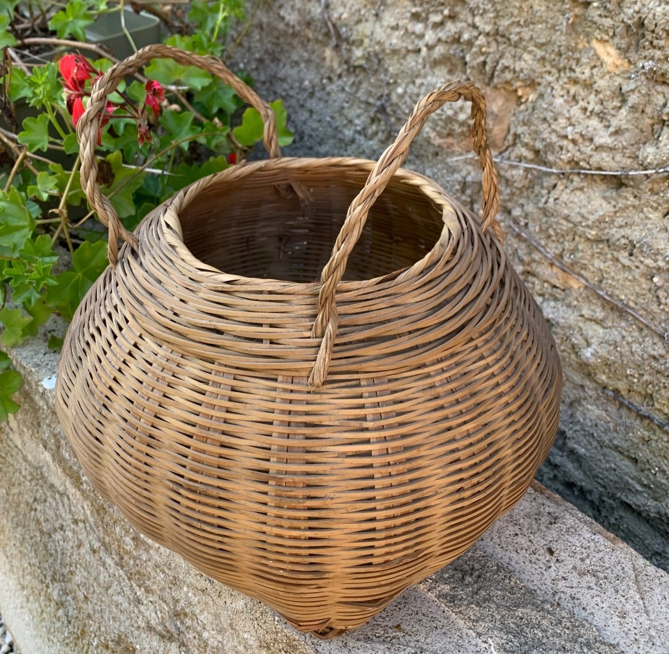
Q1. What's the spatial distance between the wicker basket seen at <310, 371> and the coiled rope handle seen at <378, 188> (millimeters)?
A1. 113

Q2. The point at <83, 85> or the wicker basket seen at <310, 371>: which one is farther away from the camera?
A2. point at <83, 85>

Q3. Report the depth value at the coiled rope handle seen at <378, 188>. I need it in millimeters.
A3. 564

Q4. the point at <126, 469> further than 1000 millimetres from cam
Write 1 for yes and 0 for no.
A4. 0

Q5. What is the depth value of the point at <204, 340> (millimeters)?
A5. 594

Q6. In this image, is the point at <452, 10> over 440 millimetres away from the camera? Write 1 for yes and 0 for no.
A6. 1

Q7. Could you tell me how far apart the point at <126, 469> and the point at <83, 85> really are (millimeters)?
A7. 314

